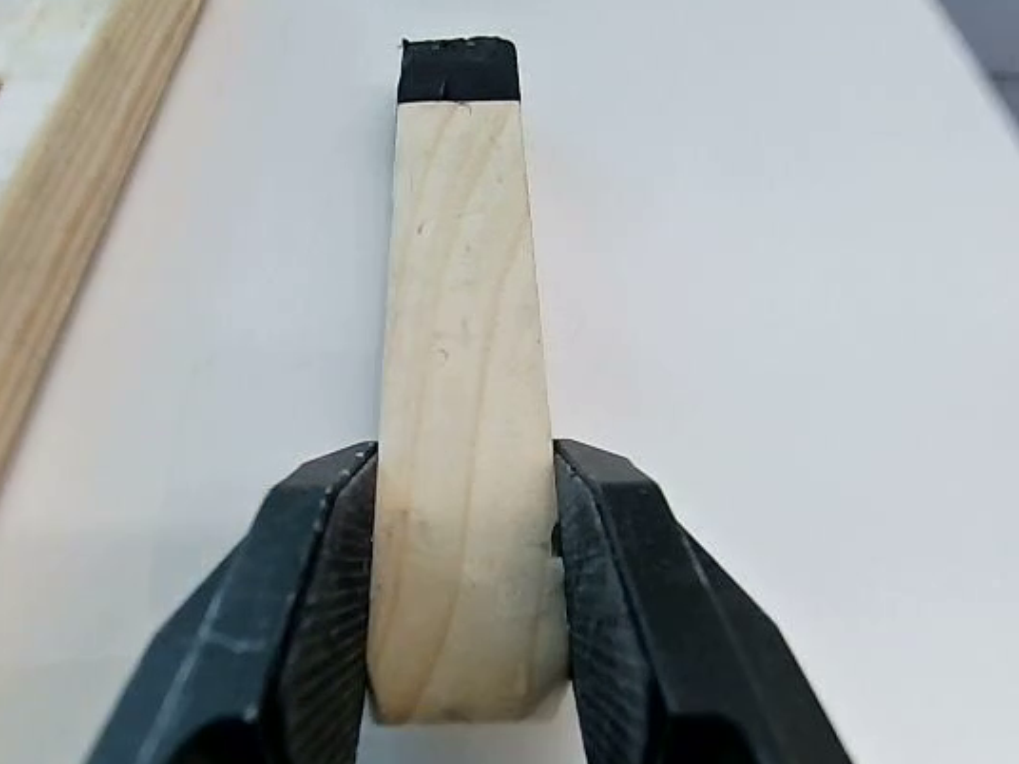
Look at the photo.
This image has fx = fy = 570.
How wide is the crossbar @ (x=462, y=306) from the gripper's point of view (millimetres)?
Probably around 28 millimetres.
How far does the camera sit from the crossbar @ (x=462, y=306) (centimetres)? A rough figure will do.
Depth: 11 centimetres.
